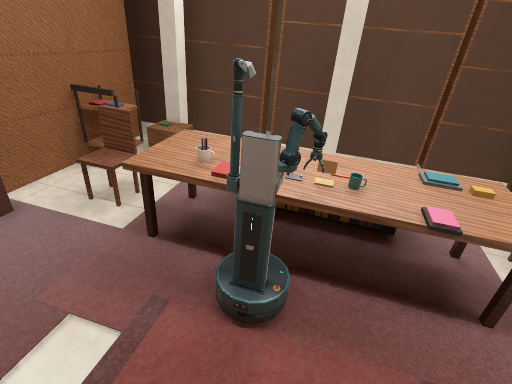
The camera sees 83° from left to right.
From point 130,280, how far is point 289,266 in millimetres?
1274

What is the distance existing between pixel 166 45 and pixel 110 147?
2.066 meters

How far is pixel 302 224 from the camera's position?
3039 millimetres

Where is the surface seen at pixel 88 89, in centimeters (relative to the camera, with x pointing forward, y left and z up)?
(352.7, 204.7, 125.3)

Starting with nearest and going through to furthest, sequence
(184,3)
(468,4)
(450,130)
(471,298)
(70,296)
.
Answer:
(70,296) → (471,298) → (468,4) → (450,130) → (184,3)

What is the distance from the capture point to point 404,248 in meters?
2.808

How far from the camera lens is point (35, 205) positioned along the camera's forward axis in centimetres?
298.5

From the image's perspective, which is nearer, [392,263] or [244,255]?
[244,255]

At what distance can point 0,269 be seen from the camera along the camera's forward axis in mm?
2209

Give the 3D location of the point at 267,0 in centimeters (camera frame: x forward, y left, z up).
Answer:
(431.5, -17.2, 286.4)

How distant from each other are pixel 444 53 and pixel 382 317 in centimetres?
385.7

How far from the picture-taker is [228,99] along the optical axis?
203.49 inches

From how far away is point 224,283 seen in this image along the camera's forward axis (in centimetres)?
193.2

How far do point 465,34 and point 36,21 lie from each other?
17.202ft

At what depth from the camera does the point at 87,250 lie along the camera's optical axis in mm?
2461

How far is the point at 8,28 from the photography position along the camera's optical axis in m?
2.866

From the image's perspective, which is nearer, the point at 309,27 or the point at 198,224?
the point at 198,224

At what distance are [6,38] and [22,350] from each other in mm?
2939

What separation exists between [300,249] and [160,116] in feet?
14.201

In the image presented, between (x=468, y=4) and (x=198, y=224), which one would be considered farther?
(x=468, y=4)

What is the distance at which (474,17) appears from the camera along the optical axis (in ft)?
12.669

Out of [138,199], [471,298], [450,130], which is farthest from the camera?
[450,130]

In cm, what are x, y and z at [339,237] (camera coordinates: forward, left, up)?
(288.6, -83.5, -45.5)
